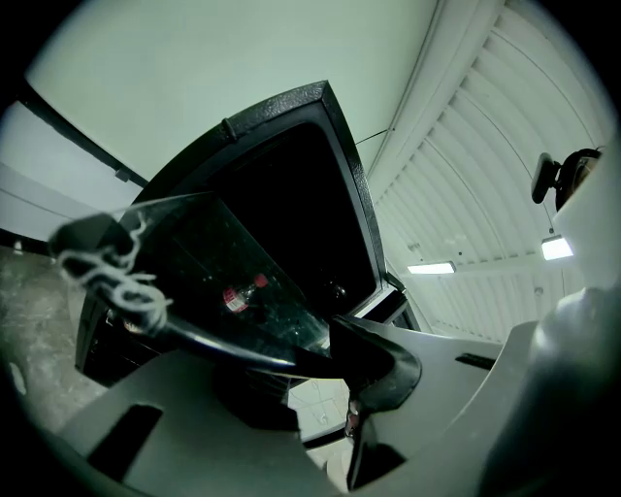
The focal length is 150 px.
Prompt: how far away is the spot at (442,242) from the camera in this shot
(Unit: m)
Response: about 2.05 metres

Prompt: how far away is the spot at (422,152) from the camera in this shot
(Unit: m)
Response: about 1.51 metres

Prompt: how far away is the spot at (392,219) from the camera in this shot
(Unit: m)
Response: about 3.08 metres

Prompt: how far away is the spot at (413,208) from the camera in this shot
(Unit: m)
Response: about 2.30 metres

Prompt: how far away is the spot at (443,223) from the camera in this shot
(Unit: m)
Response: about 1.85 metres

